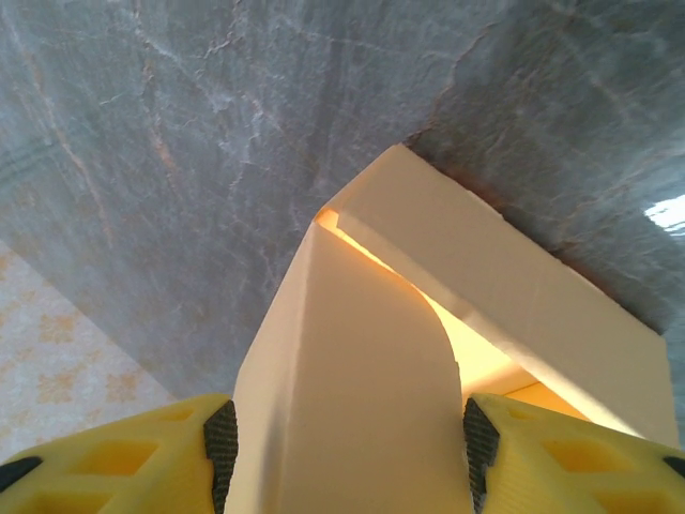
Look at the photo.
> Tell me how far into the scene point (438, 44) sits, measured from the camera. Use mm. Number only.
109
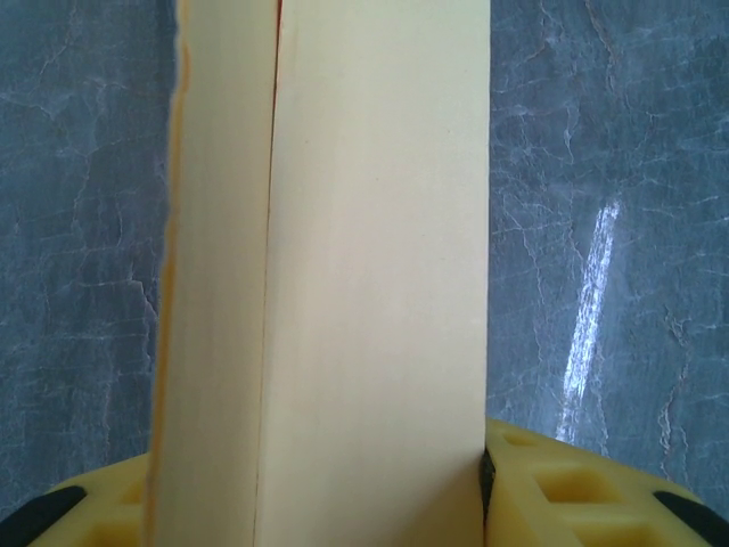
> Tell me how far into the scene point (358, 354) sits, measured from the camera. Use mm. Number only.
72
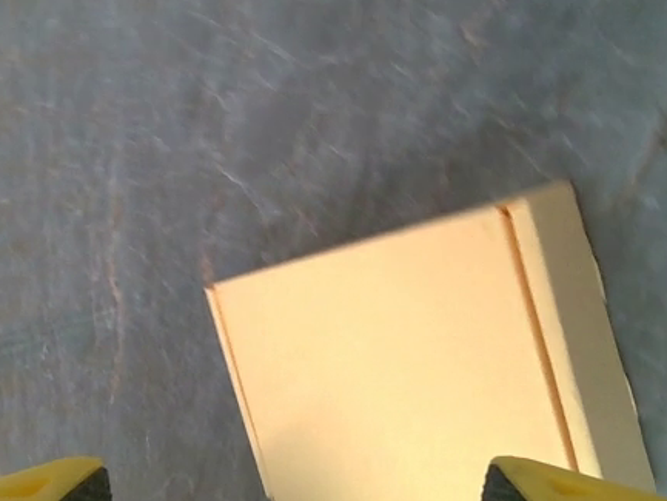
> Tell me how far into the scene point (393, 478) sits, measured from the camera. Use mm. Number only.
215
